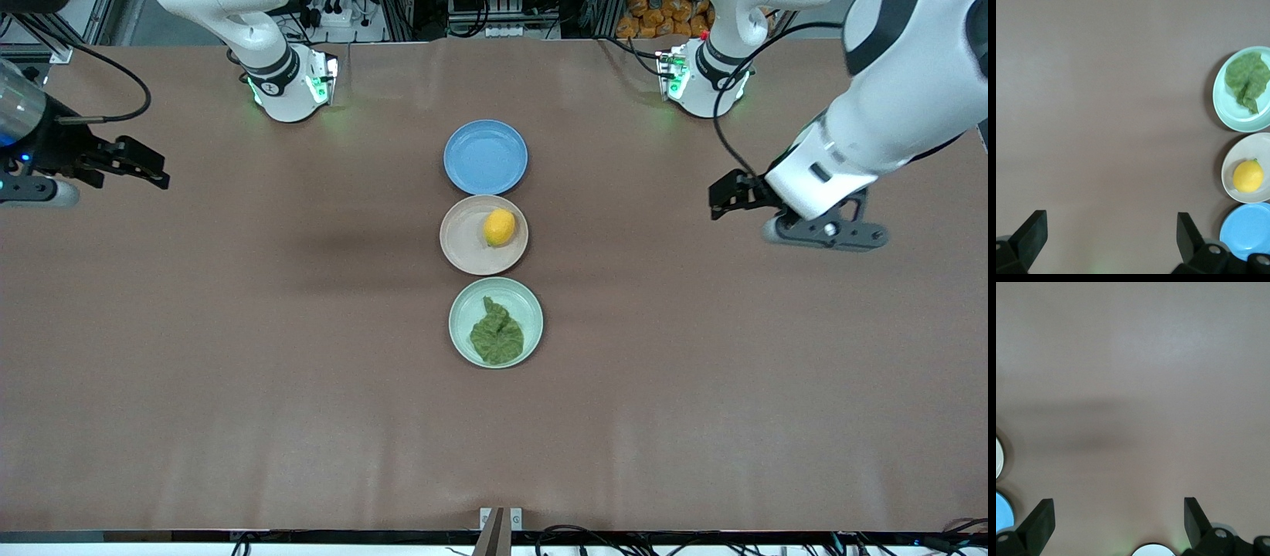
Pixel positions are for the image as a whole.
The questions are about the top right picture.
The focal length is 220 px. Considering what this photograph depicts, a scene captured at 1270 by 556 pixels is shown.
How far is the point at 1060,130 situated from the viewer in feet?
1.732

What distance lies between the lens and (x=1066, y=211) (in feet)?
1.902

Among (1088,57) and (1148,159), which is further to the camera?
(1148,159)

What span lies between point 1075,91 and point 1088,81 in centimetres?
3.7

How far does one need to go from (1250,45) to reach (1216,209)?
1.431ft

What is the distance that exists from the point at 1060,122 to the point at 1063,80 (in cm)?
9.7

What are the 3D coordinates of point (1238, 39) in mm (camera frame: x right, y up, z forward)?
(247, 230, 526)

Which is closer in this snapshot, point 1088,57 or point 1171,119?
point 1088,57

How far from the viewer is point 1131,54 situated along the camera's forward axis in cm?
50.6

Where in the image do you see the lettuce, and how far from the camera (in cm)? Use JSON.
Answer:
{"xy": [1249, 80], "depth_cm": 53.9}

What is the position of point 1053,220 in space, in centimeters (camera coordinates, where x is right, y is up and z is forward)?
(-21.4, -22.3, 58.2)

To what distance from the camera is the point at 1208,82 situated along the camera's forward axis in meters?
0.542

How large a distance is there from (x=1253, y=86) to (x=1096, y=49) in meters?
0.378

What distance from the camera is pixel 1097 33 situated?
487 mm

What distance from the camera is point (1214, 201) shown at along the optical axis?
62.3 cm

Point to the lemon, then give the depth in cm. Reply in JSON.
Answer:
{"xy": [1249, 176], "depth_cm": 54.9}

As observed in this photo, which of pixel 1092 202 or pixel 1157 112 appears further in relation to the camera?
pixel 1092 202

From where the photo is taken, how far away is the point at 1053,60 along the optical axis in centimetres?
48.9

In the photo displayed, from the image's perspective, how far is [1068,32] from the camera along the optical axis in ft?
1.573
